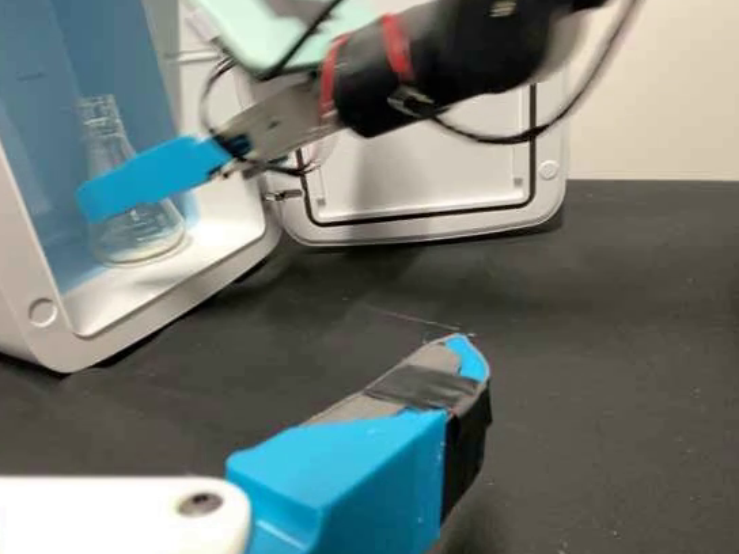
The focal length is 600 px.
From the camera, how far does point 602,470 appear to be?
291mm

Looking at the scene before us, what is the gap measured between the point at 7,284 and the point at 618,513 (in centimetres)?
36.7

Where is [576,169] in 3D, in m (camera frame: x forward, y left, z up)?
(0.677, -0.229, 0.119)

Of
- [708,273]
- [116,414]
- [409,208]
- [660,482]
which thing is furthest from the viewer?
[409,208]

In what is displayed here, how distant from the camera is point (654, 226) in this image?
0.548 m

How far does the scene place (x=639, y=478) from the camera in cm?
28.4

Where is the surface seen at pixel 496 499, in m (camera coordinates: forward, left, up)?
(0.282, -0.059, -0.104)

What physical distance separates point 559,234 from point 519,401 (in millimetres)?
255

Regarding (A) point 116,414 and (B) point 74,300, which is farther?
(B) point 74,300

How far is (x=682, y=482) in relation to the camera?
0.916 ft

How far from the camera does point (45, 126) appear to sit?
600 millimetres

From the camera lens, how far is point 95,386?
16.10 inches

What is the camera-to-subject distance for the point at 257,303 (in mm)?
500

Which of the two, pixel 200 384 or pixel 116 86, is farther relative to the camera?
pixel 116 86

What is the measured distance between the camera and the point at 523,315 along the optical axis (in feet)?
1.418

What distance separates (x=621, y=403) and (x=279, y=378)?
0.207 m

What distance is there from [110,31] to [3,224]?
0.267 m

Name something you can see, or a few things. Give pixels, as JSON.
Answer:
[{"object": "flask", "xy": [132, 228]}]
